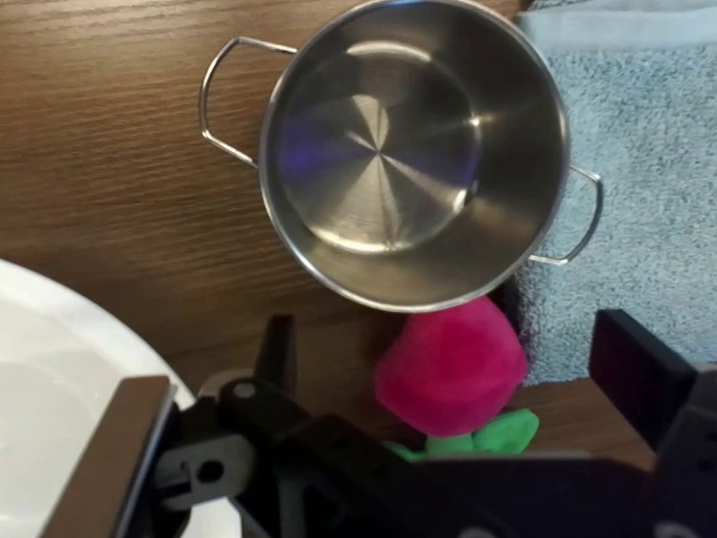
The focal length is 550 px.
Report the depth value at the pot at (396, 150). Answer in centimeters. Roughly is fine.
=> I'd estimate 23 cm.
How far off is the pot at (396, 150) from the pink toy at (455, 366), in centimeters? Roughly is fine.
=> Estimated: 9 cm.
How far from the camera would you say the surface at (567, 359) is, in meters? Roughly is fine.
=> 0.23 m, roughly.
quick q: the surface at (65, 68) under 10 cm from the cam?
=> No
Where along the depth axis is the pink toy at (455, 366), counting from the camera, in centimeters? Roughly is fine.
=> Depth: 22 cm.
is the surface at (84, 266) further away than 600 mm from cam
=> No
